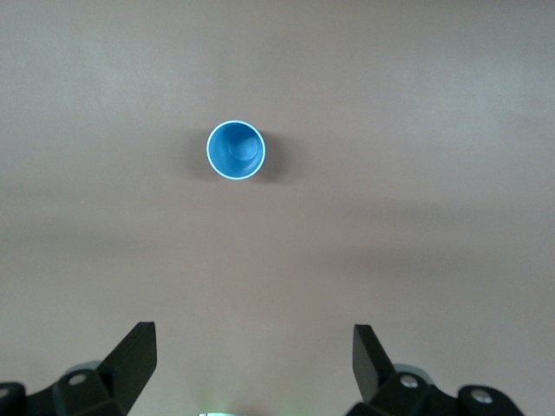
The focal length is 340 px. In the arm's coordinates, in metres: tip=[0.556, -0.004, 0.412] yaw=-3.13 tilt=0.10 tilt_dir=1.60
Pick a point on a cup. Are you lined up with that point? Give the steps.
Cup: pixel (237, 150)
Spot straight below the gripper: (270, 192)
Gap right in the image ≈ -0.053 m
Gap up in the image ≈ 0.071 m
Image right, in the arm's axes = (cos(yaw), sin(yaw)) = (cos(-3.13), sin(-3.13)) = (-1.000, -0.012)
Image up, in the arm's axes = (-sin(yaw), cos(yaw)) = (0.012, -1.000)
Move = gap right × image right + gap up × image up = -0.053 × (-1.000, -0.012) + 0.071 × (0.012, -1.000) = (0.054, -0.070) m
New position = tip + move = (0.556, -0.004) + (0.054, -0.070) = (0.610, -0.074) m
Distance to move = √(0.054² + (-0.070)²) = 0.088 m
Lined up (within 0.02 m)? 0.088 ≥ 0.02, so no
